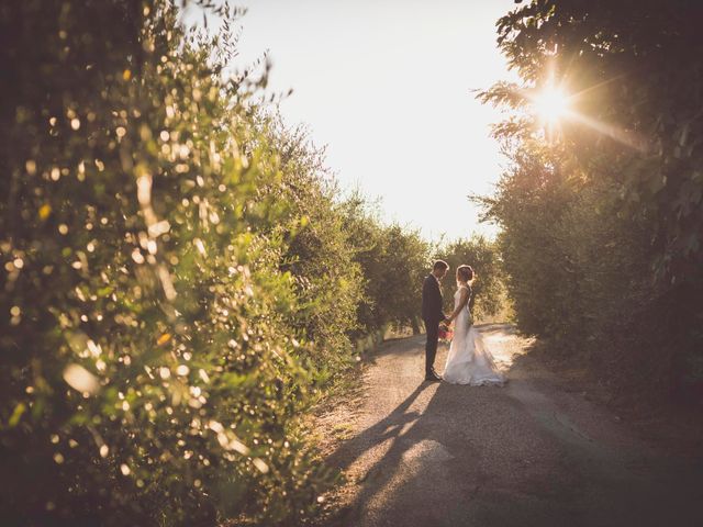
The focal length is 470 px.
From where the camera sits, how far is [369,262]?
23.8 metres

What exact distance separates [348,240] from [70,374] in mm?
19121

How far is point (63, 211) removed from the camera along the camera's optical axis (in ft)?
6.95

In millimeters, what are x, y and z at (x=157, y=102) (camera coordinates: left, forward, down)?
(989, 2410, -821)

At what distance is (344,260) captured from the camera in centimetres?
1285

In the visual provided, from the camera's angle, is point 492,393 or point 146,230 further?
point 492,393

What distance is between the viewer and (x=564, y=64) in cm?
630

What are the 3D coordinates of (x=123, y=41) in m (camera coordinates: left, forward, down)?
(1.12, 2.32, -1.09)

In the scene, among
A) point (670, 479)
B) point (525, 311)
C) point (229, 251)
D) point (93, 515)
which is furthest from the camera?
point (525, 311)

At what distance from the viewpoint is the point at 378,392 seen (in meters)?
11.0

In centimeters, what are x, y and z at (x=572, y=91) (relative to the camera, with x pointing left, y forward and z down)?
(-295, 629, -229)

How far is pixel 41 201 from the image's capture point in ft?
6.64

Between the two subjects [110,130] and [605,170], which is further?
[605,170]

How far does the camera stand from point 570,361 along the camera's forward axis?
1317 centimetres

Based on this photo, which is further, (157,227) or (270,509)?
(270,509)

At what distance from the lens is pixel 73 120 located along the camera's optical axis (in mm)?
2037

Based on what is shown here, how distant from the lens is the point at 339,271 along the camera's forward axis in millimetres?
12164

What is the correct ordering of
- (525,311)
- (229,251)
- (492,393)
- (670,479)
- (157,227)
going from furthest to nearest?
(525,311) > (492,393) > (670,479) > (229,251) > (157,227)

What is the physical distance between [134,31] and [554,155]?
23.9ft

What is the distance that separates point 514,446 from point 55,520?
18.0 ft

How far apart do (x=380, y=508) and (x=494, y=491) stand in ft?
4.35

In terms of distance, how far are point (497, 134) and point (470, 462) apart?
562cm

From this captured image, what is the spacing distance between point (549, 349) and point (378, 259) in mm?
10770
